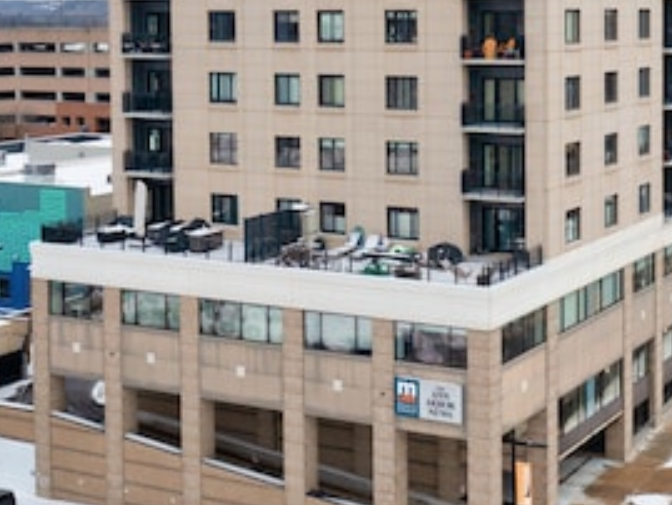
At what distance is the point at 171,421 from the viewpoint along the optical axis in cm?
5293

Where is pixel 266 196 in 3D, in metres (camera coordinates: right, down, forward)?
(-2.66, -2.18, 50.94)

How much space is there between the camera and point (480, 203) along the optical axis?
47.2m

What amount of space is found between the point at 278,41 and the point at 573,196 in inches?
496

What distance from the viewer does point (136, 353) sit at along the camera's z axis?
48.7m

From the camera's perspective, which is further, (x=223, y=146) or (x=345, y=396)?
(x=223, y=146)

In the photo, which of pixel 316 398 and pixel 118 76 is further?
pixel 118 76

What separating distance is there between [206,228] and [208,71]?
252 inches

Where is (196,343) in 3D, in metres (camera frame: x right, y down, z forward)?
(-4.81, 3.14, 47.01)

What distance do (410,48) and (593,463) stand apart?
17.5 m

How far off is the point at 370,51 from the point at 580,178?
902 cm

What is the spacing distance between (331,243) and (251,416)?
7256mm

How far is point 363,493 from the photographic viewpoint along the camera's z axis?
155 feet

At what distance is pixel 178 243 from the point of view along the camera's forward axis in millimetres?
48314

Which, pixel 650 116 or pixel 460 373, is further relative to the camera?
pixel 650 116

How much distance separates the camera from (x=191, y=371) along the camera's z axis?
1855 inches

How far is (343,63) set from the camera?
48.1 metres

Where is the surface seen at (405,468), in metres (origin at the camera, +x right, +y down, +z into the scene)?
(2.35, 7.12, 43.88)

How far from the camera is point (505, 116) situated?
45.9 meters

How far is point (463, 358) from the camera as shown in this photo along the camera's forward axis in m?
41.4

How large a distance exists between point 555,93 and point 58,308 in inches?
796
